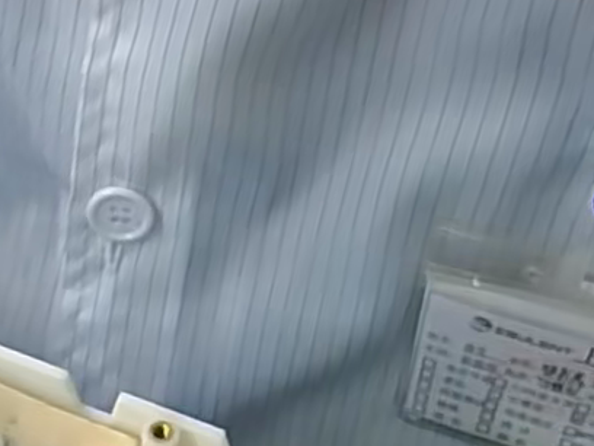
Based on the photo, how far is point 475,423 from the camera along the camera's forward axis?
0.30 metres

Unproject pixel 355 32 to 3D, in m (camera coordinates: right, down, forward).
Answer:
(0.016, -0.051, 0.252)

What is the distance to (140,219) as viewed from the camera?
0.28 meters

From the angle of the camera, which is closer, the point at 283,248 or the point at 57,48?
the point at 57,48

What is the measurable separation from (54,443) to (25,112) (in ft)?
0.32

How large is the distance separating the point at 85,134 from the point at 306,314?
0.09 meters

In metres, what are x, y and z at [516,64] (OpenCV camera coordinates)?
(0.055, -0.040, 0.240)

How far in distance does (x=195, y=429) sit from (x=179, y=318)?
7.4 centimetres

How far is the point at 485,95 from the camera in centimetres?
25.0

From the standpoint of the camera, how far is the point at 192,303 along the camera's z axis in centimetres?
29.4

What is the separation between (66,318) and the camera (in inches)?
11.58

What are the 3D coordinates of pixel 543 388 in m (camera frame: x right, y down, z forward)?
(0.073, 0.049, 0.284)

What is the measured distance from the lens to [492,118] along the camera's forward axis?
25.2 centimetres

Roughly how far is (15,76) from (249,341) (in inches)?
4.24

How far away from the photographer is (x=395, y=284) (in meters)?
0.28

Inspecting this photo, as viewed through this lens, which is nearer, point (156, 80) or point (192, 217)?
point (156, 80)

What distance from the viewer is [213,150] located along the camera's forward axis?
268 millimetres

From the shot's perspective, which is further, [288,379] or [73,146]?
[288,379]

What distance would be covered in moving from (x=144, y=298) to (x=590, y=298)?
13.2cm

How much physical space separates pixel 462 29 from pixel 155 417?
12.4 cm

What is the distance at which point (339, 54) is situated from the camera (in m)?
0.26
